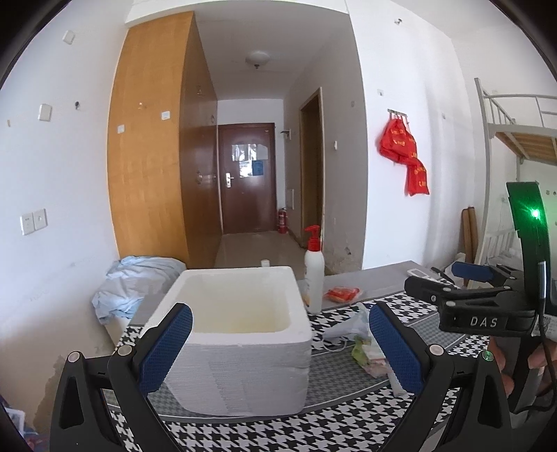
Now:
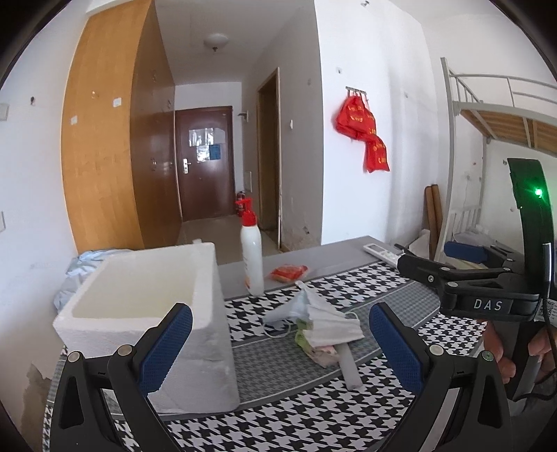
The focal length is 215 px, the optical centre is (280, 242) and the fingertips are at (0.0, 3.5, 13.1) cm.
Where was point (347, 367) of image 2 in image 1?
[395, 377]
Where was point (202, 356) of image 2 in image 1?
[295, 364]
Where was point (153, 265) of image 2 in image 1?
[231, 283]
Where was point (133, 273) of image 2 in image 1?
[209, 288]
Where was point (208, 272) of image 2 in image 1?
[295, 293]
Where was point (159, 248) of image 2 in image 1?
[238, 268]
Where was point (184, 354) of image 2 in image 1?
[281, 362]
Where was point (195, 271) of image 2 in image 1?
[279, 292]
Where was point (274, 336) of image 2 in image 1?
[332, 350]
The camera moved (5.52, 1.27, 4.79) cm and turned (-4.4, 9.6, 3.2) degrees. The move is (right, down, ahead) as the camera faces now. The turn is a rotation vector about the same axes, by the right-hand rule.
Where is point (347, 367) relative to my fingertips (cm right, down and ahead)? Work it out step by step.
Same point in image 1: (395, 377)
Lens distortion: too large to triangulate
Depth by eye: about 25.5 cm
Right of the camera: about 9.5 cm
Down from the camera: about 17.7 cm
From the fingertips = (right, down, depth) - fingertips = (9.5, 17.7, 25.5) - (0.0, 3.5, 13.1) = (9.5, 14.2, 12.4) cm
Would the fingertips close on that exact spot? no
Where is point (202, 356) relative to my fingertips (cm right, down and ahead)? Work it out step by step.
Same point in image 1: (295, 364)
Lens distortion: too large to triangulate
Depth by eye: about 15.3 cm
Right of the camera: about -6.5 cm
Down from the camera: about 9.6 cm
From the fingertips = (right, down, depth) - fingertips = (-6.5, 9.6, 15.3) - (0.0, 3.5, 13.1) = (-6.5, 6.1, 2.2) cm
Would the fingertips close on that exact spot? no
